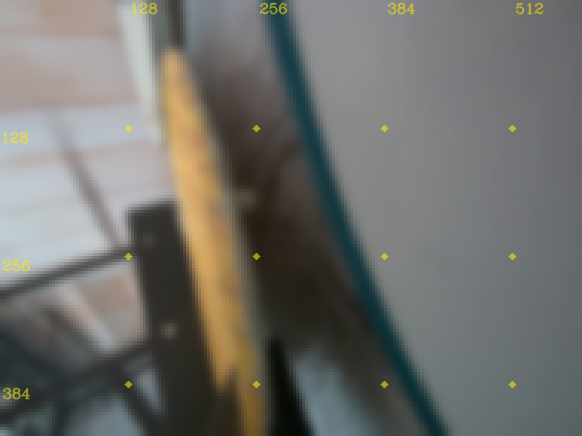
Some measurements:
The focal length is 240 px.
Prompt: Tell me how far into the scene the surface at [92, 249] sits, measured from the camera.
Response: 42.4 centimetres

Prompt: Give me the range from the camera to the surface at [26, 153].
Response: 27.9 centimetres

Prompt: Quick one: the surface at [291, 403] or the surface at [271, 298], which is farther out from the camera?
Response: The surface at [271, 298]

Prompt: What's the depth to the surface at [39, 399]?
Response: 14.0 centimetres

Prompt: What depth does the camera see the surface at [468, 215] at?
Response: 4.4 centimetres

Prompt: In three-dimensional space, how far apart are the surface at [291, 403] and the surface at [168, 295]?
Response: 17.3 centimetres

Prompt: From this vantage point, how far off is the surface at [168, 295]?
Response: 20.0 centimetres

